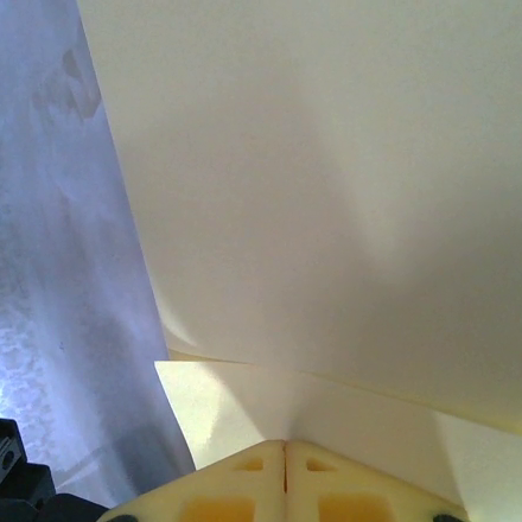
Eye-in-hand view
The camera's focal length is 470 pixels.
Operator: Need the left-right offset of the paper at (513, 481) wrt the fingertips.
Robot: Right: 3.2 centimeters
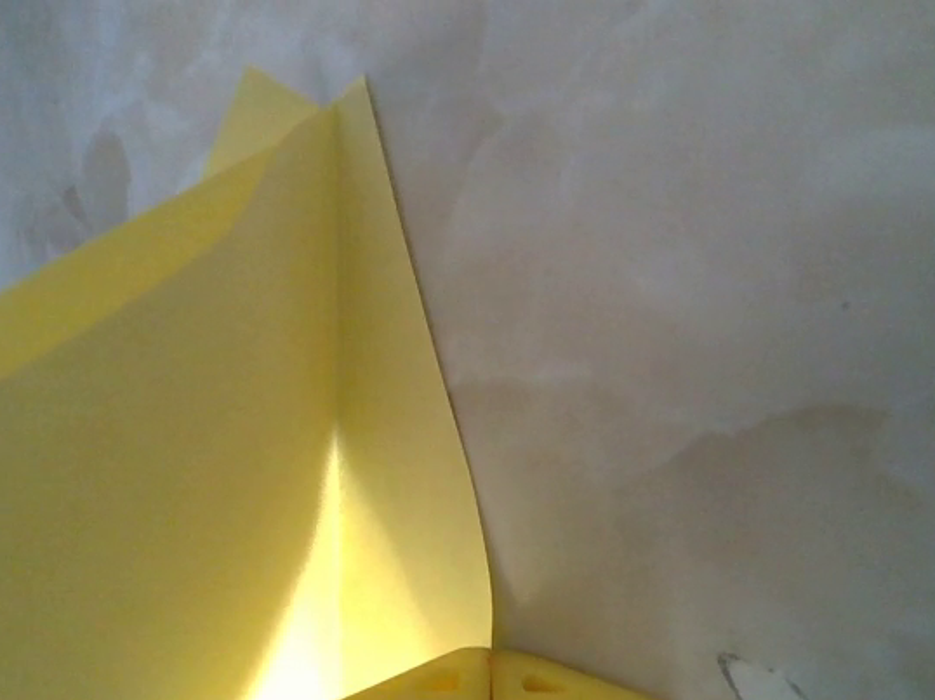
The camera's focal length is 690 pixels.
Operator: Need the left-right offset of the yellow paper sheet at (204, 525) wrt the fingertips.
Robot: Left: 3.7 centimeters
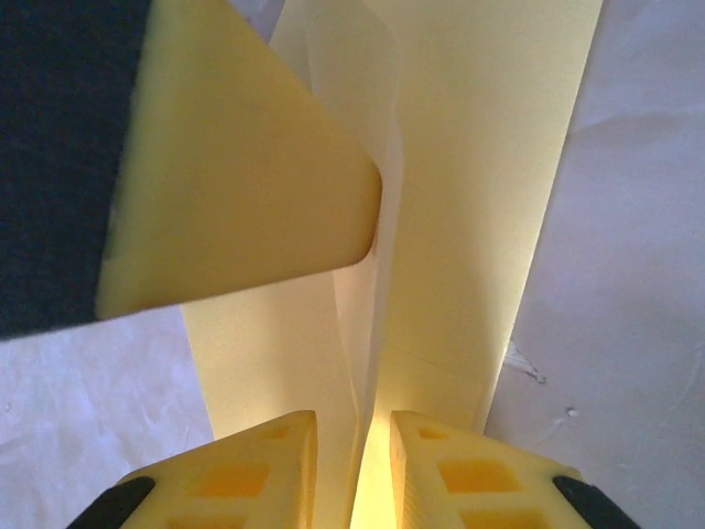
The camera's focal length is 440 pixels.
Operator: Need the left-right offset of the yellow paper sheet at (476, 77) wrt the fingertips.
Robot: Right: 2.8 centimeters
